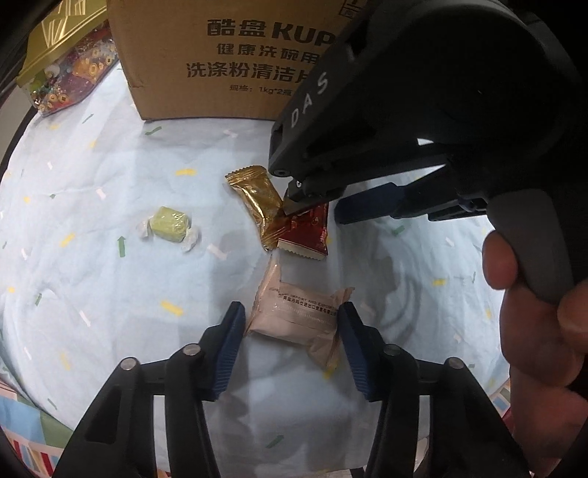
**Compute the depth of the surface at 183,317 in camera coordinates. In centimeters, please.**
12.5 cm

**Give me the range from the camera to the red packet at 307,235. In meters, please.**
0.140 m

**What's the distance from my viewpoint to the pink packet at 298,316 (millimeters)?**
114 mm

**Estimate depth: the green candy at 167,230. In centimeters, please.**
12.7 cm

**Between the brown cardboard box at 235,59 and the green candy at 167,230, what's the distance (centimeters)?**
12.0 cm

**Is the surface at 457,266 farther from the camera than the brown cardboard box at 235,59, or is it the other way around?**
the surface at 457,266

